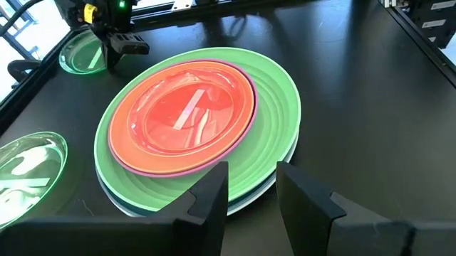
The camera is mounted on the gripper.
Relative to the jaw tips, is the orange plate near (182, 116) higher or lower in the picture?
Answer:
higher
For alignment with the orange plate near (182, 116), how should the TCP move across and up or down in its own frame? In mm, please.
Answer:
74 mm left and 32 mm down
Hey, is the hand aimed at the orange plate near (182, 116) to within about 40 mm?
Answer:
no
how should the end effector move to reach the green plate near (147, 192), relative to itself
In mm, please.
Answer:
97 mm left, 89 mm down and 109 mm forward
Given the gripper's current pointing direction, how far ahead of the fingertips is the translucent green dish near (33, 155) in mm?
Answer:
approximately 217 mm
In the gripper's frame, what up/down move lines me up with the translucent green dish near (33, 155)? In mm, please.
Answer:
100 mm down
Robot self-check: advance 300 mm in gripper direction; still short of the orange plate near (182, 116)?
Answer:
no
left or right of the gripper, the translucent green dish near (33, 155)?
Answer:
left
